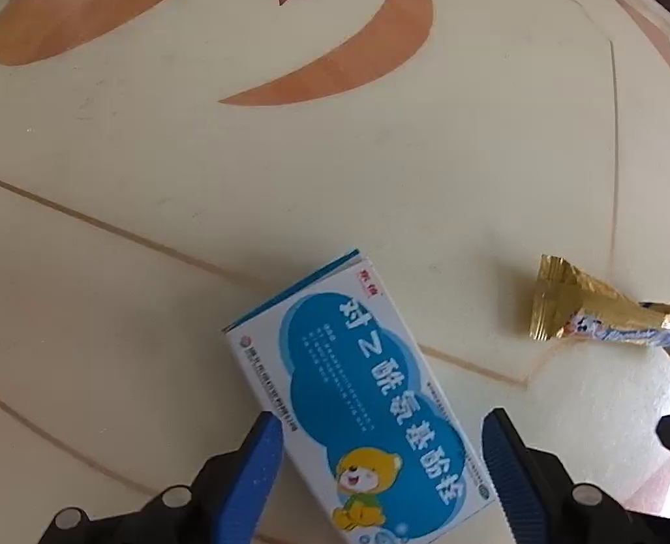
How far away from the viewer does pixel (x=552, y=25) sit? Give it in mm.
246
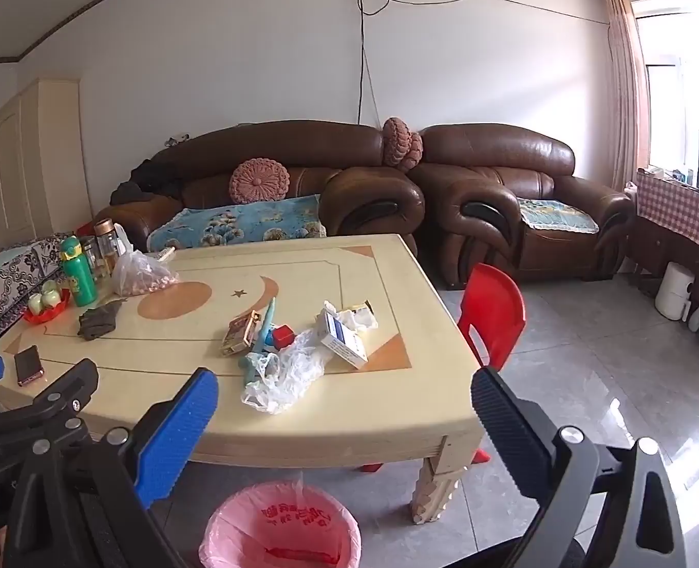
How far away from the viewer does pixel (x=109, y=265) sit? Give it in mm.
770
